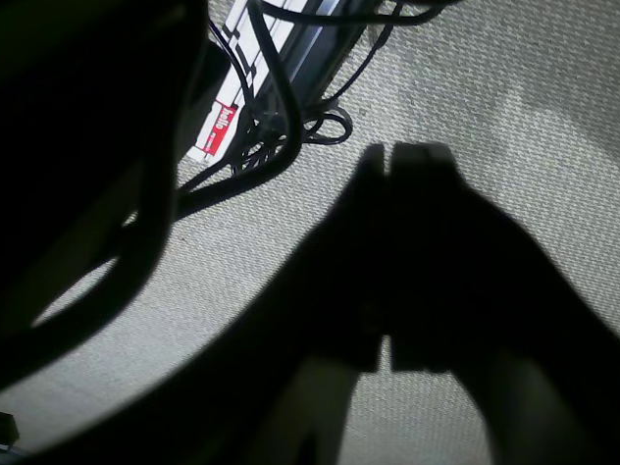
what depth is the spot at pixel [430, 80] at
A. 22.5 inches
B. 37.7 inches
A
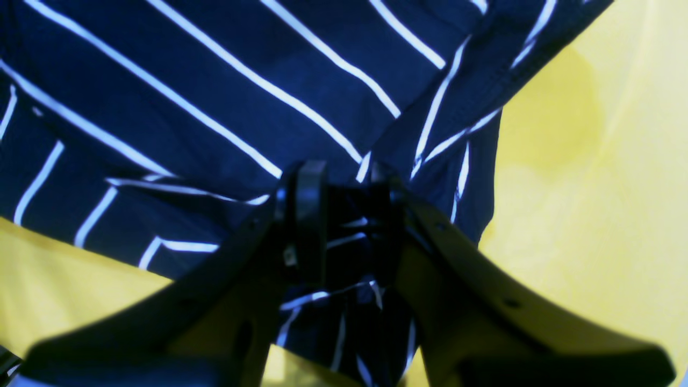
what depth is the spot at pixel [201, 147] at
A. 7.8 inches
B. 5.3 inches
B
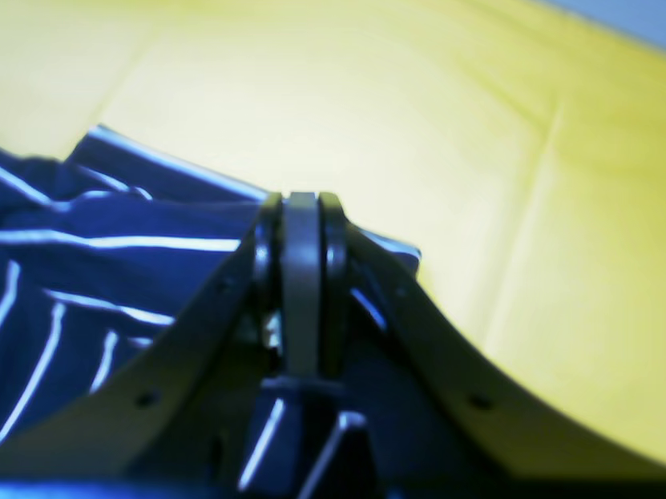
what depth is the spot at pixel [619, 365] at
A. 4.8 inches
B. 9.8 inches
B
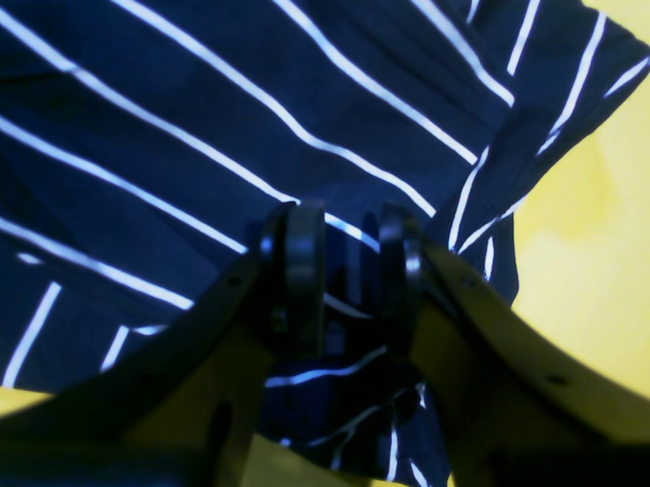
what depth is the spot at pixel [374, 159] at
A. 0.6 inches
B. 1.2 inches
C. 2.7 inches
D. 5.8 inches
D
